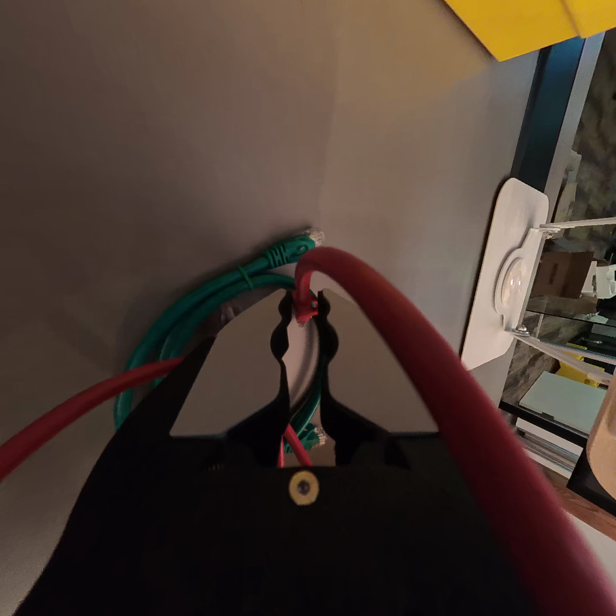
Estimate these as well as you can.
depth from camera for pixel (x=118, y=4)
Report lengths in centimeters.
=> ~8.9cm
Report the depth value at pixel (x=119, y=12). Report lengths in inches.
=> ~3.5in
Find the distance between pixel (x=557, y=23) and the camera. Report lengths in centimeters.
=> ~16.8cm
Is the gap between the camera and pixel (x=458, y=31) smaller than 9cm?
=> No
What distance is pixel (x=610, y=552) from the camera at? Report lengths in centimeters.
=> ~290.5cm
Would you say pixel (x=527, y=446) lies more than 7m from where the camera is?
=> No
